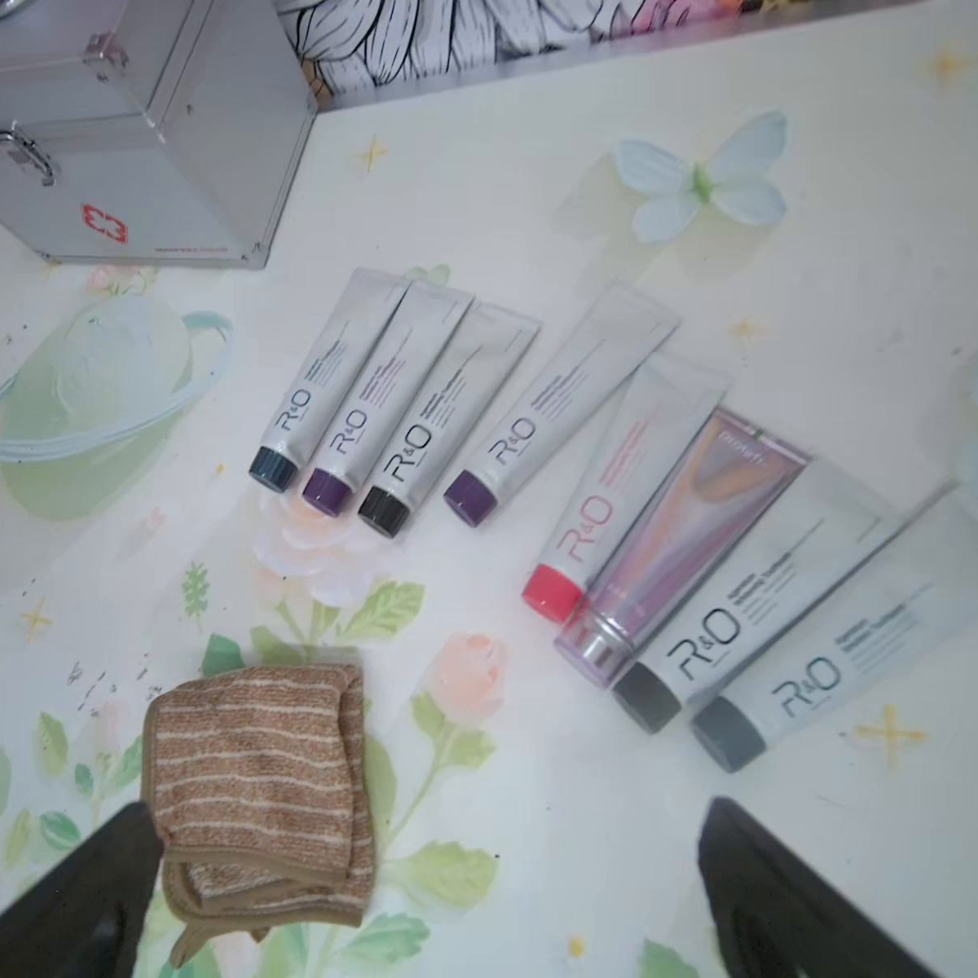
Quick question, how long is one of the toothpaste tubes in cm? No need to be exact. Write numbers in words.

sixteen centimetres

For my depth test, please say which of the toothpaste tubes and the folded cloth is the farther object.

the toothpaste tubes

